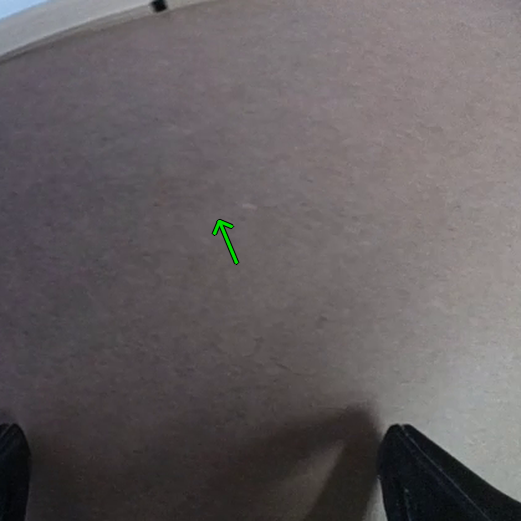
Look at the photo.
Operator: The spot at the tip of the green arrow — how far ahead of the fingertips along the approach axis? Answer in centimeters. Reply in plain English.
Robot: Approx. 5.9 centimeters.
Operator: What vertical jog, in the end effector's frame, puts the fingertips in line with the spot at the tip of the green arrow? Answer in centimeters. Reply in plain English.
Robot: A correction of 3.6 centimeters up.
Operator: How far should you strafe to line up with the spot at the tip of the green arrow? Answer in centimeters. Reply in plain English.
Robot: 0.4 centimeters right, more or less.
